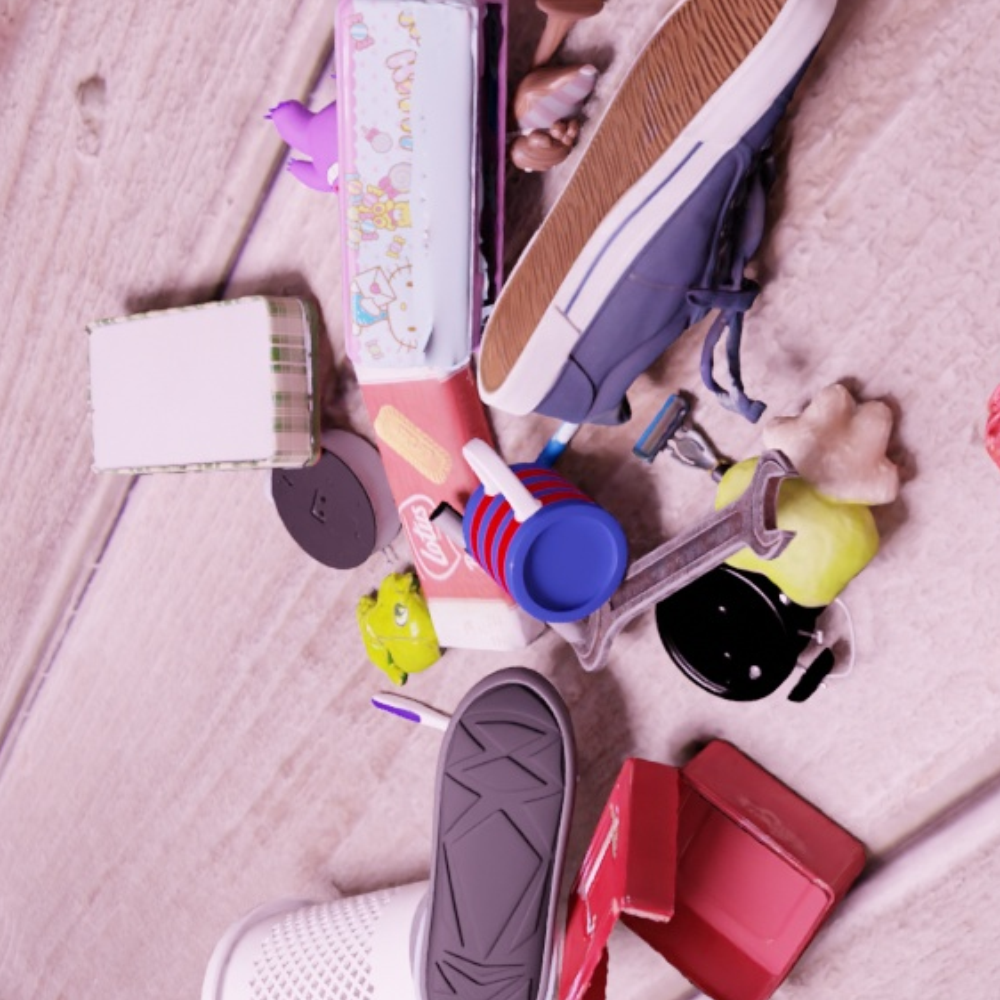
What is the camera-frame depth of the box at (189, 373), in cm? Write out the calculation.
Opposite edges: (89, 387), (317, 387)
True size parallel to the image plane ≈ 15.6 cm
Size in pixels = 317 - 89 = 228 px
Focal length ≈ 1630 px
Depth = focal length × true size / size in pixels = 1630 × 15.6 / 228 = 111.5 cm
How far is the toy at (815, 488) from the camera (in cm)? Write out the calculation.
Opposite edges: (826, 385), (826, 606)
True size parallel to the image plane ≈ 11.8 cm
Size in pixels = 606 - 385 = 221 px
Depth = focal length × true size / size in pixels = 1630 × 11.8 / 221 = 87.0 cm
